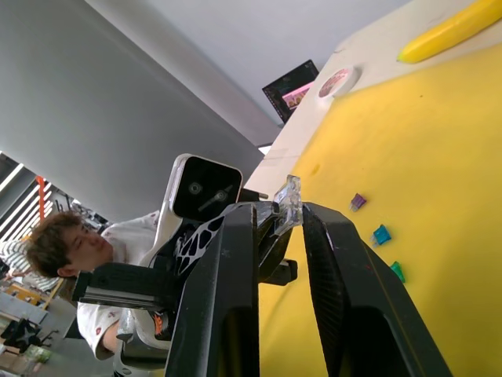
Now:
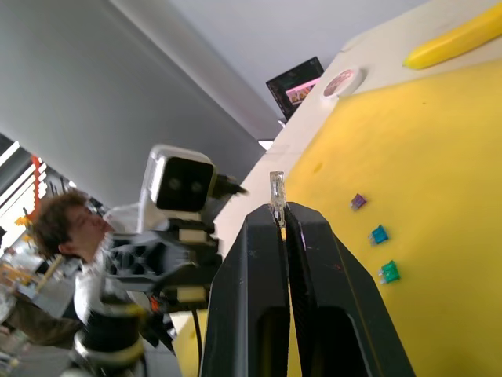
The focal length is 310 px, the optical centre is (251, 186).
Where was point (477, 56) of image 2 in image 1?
[472, 45]
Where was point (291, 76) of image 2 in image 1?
[286, 81]
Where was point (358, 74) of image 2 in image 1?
[352, 73]
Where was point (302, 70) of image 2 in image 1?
[297, 74]
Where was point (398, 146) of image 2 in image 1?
[397, 142]
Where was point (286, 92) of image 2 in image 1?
[283, 97]
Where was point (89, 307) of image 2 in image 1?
moved
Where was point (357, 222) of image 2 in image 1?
[358, 223]
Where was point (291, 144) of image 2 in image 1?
[288, 147]
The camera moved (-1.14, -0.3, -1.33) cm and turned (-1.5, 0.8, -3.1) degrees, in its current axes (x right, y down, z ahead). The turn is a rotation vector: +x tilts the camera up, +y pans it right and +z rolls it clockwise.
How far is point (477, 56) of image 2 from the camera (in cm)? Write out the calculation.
Match in image 1: (472, 45)
Lens distortion: small
Corrected for the turn = (472, 45) rotated by (1.5, -0.8, 3.1) degrees = (476, 49)
Disparity in y = 49 - 56 = -7 px, too small to triangulate
Depth by eye ~ 39.8 cm
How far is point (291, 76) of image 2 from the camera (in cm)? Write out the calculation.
Match in image 1: (286, 81)
Lens distortion: small
Corrected for the turn = (286, 81) rotated by (1.5, -0.8, 3.1) degrees = (288, 74)
Disparity in x = 288 - 291 = -3 px, too small to triangulate
Depth by eye ~ 111.4 cm
